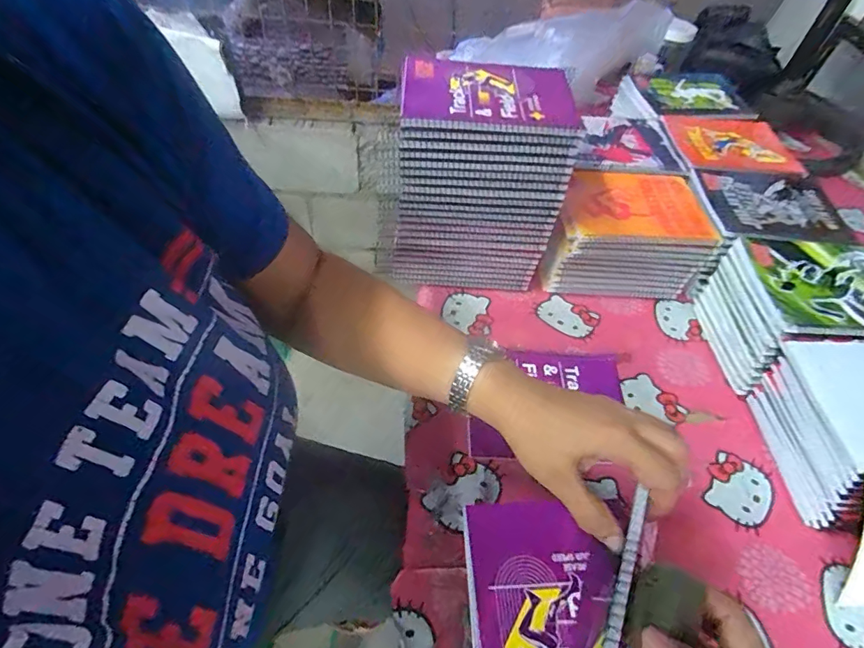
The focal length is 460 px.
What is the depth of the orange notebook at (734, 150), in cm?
78.8
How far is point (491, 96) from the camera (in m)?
0.54
